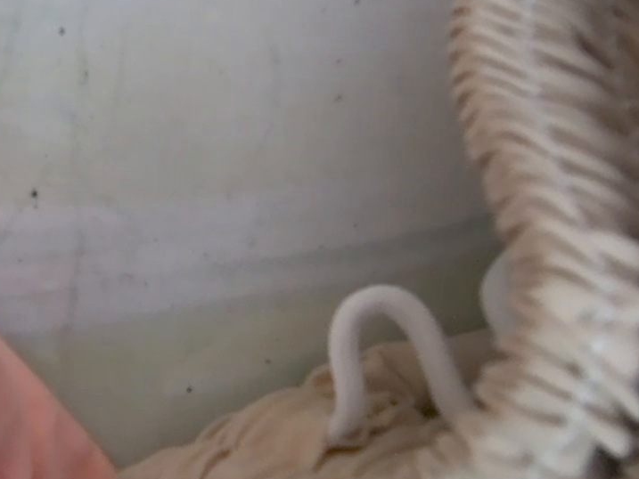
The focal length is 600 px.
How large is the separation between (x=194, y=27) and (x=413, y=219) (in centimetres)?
4.8

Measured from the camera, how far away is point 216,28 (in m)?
0.092

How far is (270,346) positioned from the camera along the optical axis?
0.337ft

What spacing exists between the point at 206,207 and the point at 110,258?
0.017 m

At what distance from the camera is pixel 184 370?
97 millimetres

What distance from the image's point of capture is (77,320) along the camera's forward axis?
0.294ft

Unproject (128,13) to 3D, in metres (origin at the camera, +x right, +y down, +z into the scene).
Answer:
(-0.029, -0.032, 0.087)

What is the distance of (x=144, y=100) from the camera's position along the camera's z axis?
0.089 metres

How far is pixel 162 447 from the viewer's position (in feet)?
0.320

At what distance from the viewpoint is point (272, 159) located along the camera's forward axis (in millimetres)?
99

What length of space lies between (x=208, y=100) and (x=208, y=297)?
1.17 inches

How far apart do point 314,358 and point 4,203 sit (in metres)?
0.057

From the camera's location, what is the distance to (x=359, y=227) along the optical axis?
0.348ft

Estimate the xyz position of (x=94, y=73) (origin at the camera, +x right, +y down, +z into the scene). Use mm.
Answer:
(-34, -24, 86)

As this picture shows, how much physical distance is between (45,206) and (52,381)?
0.087 feet

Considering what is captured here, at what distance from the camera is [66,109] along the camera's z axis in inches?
3.35

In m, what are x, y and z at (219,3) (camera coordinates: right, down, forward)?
(-0.016, -0.034, 0.092)

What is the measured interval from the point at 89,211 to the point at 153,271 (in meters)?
0.014
